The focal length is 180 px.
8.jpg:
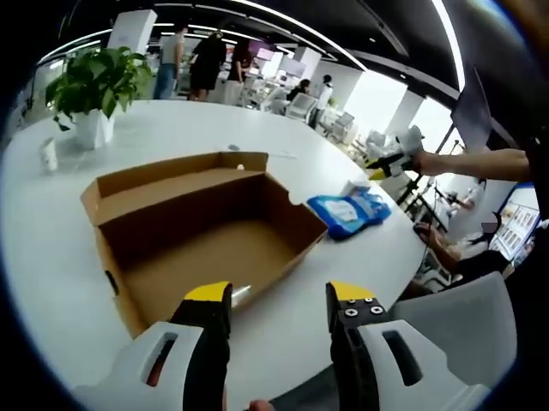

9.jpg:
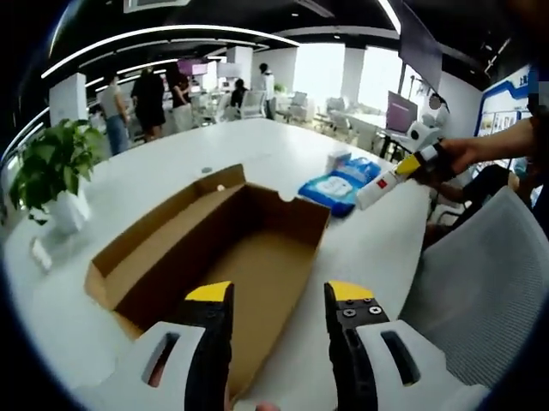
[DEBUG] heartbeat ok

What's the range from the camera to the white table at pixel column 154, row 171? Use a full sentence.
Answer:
The range from the camera to the white table at pixel column 154, row 171 is 0.506 m.
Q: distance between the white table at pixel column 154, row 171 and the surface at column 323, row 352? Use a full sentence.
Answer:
Taking depth into account, the white table at pixel column 154, row 171 and the surface at column 323, row 352 are 0.664 m apart.
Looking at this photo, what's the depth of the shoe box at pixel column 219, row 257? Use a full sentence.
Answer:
Relative to the camera, the shoe box at pixel column 219, row 257 sits at a depth of 0.283 m.
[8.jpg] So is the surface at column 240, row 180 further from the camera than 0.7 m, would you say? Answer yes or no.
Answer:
No.
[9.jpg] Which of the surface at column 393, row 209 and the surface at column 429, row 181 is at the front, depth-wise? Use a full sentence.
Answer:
When the surface at column 393, row 209 and the surface at column 429, row 181 are compared by distance to the camera, the closer is the surface at column 429, row 181.
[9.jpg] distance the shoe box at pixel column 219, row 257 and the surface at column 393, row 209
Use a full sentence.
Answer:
Taking depth into account, the shoe box at pixel column 219, row 257 and the surface at column 393, row 209 are 0.447 m apart.
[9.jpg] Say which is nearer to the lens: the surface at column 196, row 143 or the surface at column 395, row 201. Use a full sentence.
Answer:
Between the surface at column 196, row 143 and the surface at column 395, row 201, the one more in the foreground is the surface at column 395, row 201.
